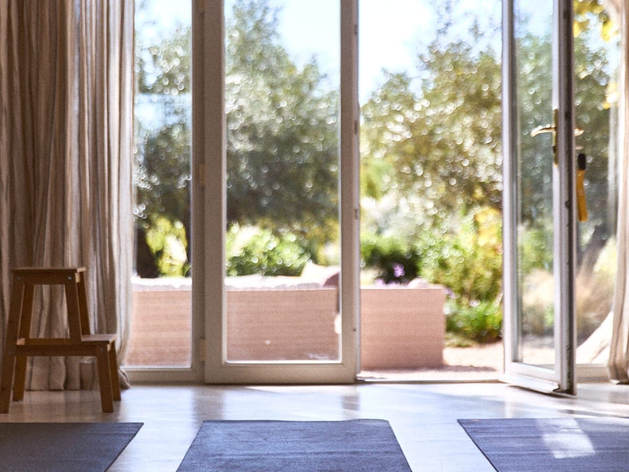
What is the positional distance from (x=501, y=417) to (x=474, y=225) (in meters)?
4.85

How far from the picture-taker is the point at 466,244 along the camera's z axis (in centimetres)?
809

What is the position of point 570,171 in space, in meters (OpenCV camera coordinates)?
(1.01, -0.26, 3.95)

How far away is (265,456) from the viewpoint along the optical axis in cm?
285

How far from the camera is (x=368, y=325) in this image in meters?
5.48

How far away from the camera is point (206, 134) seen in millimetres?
4344

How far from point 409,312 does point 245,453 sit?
2.71m

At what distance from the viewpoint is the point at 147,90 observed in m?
4.40

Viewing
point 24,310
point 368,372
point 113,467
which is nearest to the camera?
point 113,467

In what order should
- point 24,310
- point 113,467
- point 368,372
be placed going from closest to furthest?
point 113,467
point 24,310
point 368,372

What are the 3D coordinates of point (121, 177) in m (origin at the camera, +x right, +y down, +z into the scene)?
(-0.81, -0.25, 4.22)

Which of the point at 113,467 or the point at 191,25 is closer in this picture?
the point at 113,467

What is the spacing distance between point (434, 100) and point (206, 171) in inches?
167

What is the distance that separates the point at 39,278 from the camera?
12.1 feet

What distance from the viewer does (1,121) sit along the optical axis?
13.5 ft

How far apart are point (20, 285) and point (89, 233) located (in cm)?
52

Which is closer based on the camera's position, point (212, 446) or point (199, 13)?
point (212, 446)

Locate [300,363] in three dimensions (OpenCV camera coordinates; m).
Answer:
(-0.06, 0.55, 4.37)

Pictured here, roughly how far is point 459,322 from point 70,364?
405cm

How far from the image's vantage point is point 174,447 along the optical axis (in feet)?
9.94

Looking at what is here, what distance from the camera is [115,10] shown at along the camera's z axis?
419 centimetres

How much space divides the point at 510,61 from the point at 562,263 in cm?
97

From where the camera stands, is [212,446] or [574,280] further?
[574,280]
